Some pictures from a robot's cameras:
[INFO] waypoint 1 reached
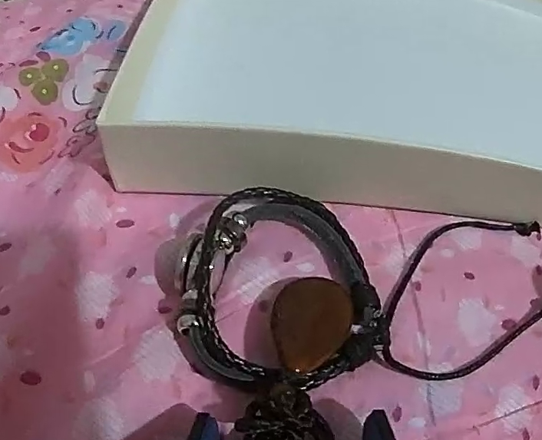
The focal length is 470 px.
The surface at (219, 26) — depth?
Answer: 0.250 m
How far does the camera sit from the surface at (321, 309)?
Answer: 0.139 m
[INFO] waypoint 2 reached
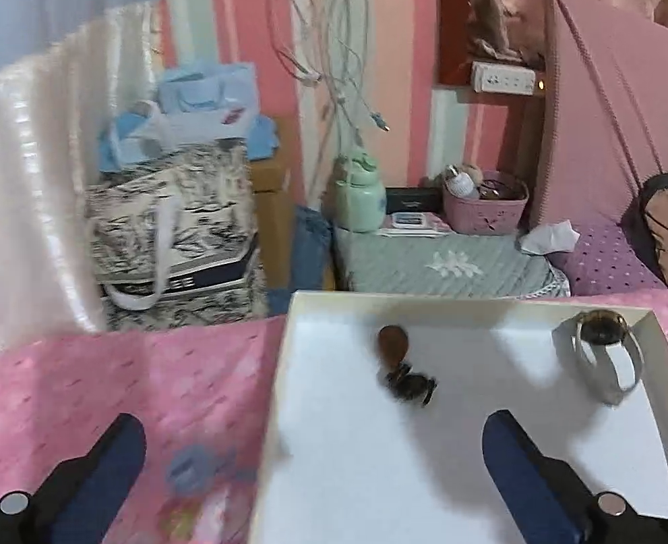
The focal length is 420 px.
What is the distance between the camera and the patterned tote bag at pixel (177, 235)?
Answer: 0.509 m
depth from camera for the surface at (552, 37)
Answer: 0.665 m
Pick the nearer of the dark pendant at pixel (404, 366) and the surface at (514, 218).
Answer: The dark pendant at pixel (404, 366)
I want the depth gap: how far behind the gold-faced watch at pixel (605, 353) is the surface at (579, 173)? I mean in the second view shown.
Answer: 0.492 m
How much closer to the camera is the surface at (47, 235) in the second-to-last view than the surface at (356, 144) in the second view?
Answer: 0.747 m
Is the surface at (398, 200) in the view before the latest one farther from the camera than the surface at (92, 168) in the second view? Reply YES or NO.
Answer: NO
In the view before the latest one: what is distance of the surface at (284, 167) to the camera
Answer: 0.159 m
